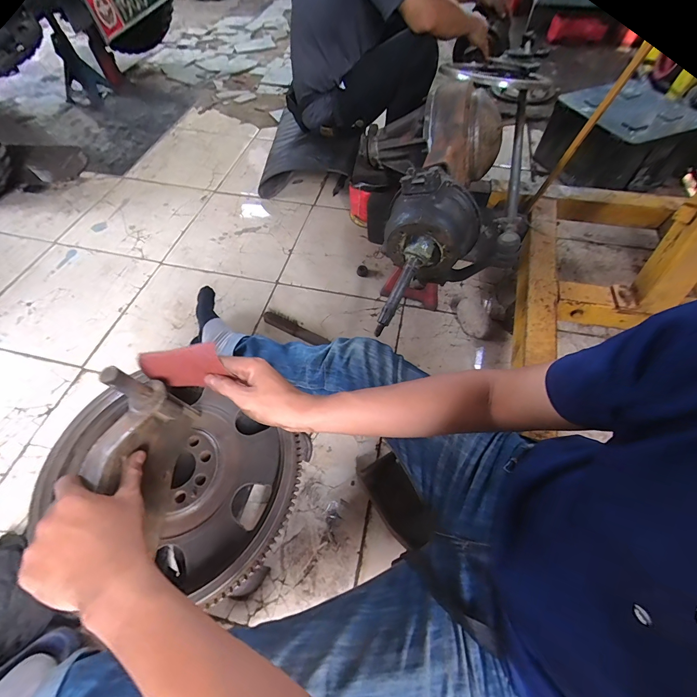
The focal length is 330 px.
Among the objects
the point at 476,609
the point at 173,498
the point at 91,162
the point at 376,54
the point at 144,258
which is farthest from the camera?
the point at 91,162

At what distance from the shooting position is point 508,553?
35.7 centimetres

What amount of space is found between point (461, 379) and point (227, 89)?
200.5 centimetres

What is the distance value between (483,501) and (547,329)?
0.452 meters

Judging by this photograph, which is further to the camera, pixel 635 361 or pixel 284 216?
pixel 284 216

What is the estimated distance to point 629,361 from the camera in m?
0.254

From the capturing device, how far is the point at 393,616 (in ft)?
1.424

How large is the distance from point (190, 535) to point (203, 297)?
631mm

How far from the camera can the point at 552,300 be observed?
0.770 metres

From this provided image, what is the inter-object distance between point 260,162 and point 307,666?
4.908ft

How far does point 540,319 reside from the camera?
74.4 centimetres

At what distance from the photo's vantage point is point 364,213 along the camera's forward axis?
109.8 cm

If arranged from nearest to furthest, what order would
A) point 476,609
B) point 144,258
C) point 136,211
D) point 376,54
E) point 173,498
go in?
point 476,609 → point 173,498 → point 376,54 → point 144,258 → point 136,211

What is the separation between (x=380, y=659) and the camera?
0.399m

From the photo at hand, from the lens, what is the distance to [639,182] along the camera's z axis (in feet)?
3.734

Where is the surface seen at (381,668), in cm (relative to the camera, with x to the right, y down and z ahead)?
(4.0, 37.6, 39.2)

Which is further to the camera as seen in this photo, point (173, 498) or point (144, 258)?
point (144, 258)

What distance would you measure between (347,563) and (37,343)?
1008mm

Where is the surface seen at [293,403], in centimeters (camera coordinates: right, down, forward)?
(-6.2, 6.3, 38.0)

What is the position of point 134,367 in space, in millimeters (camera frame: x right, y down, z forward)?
(-570, 51, 888)

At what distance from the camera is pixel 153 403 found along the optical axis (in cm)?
36.8

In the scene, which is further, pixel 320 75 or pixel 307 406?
pixel 320 75

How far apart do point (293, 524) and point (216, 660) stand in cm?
48.1
